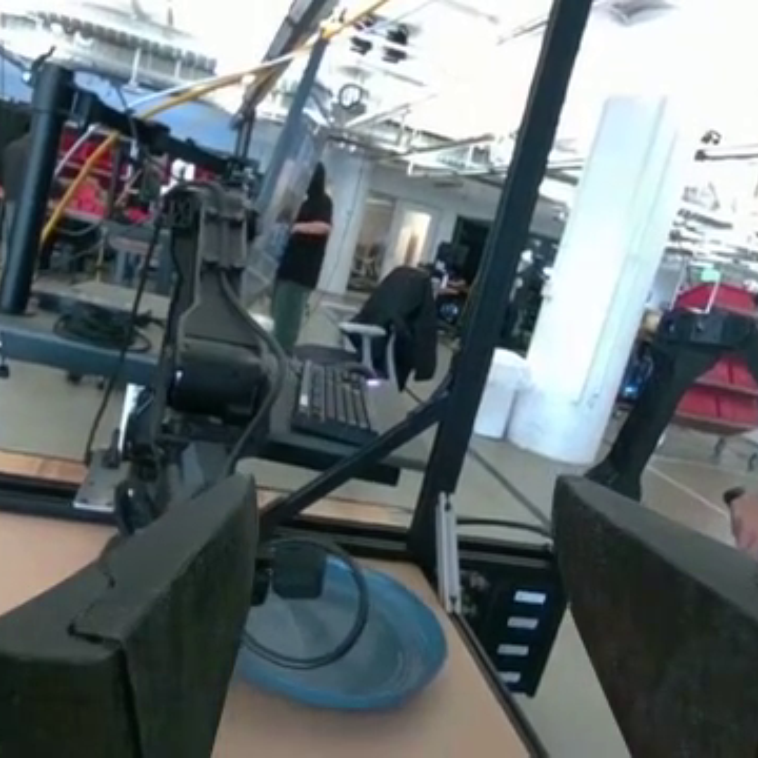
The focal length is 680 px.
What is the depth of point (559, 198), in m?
5.066
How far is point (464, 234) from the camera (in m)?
5.202
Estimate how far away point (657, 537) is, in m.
0.081
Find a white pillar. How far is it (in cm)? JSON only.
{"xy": [626, 201], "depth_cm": 401.9}
